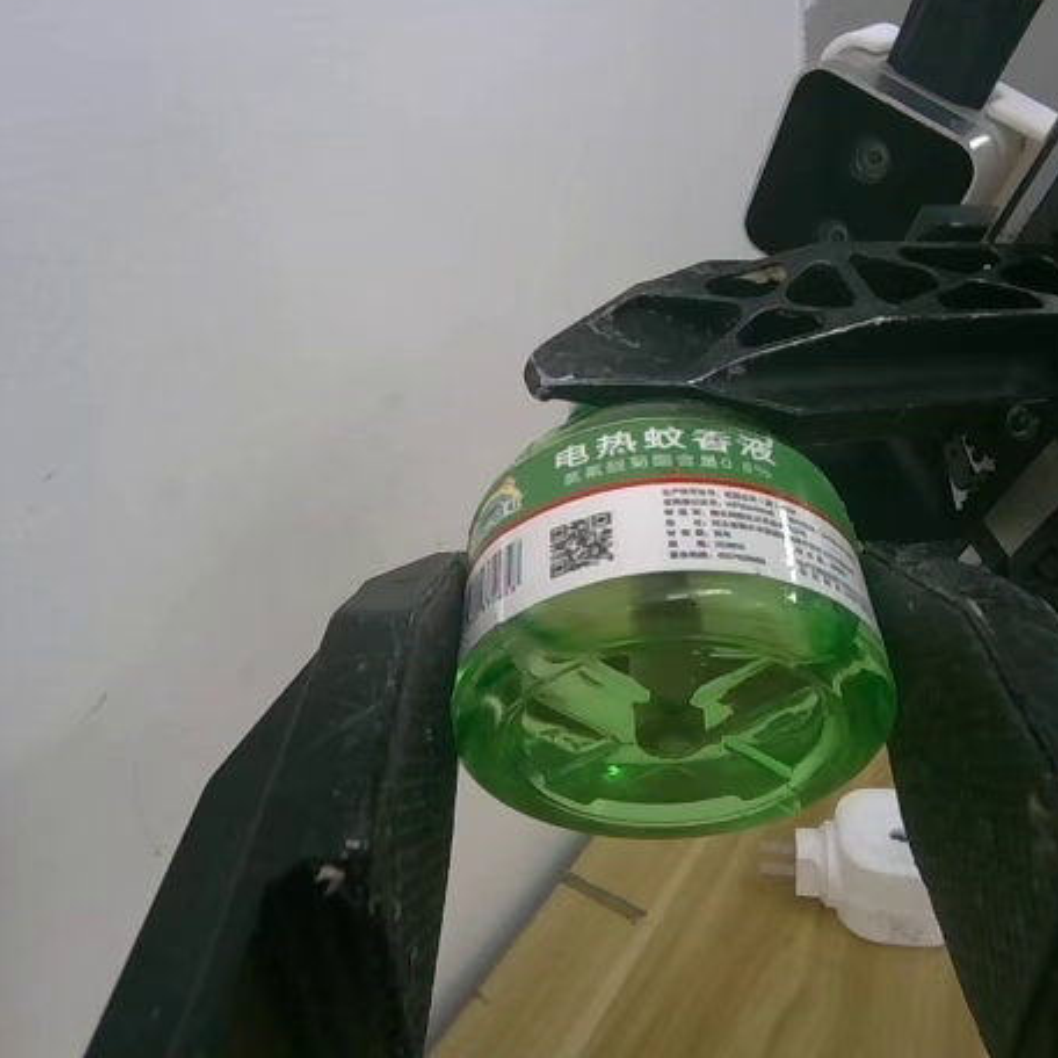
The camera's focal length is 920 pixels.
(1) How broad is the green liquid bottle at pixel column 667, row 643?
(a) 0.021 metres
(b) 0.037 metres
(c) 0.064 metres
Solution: b
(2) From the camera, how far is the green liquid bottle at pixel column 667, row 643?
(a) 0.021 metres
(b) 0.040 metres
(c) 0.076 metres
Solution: c
